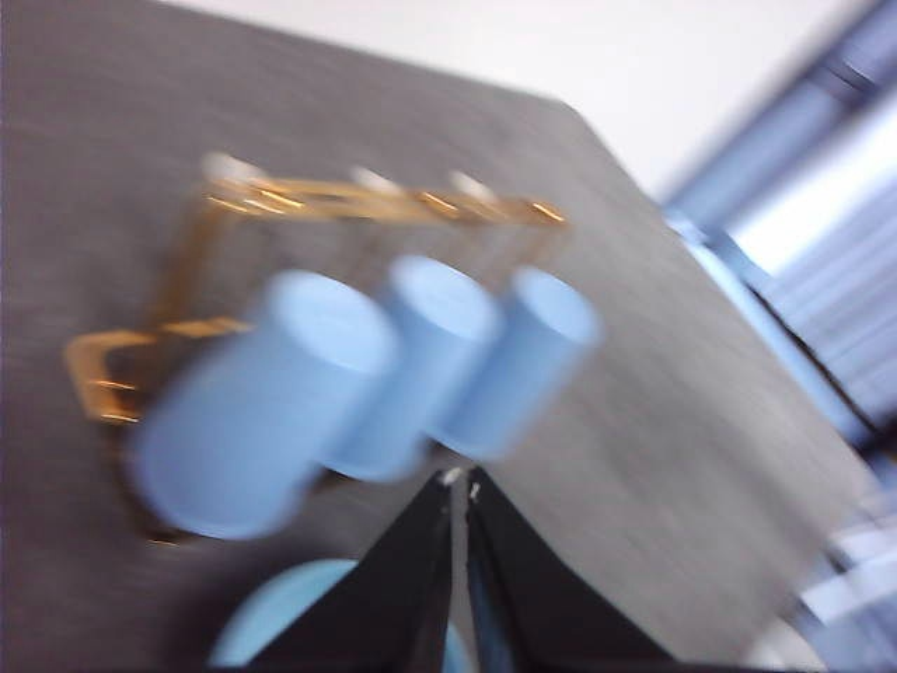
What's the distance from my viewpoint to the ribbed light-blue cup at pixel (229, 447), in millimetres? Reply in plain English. From the viewpoint of this photo, the ribbed light-blue cup at pixel (229, 447) is 272 millimetres away.
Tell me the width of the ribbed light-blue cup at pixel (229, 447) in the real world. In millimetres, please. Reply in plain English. The estimated width of the ribbed light-blue cup at pixel (229, 447) is 68 millimetres.
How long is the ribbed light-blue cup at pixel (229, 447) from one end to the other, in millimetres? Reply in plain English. At full length, the ribbed light-blue cup at pixel (229, 447) measures close to 131 millimetres.
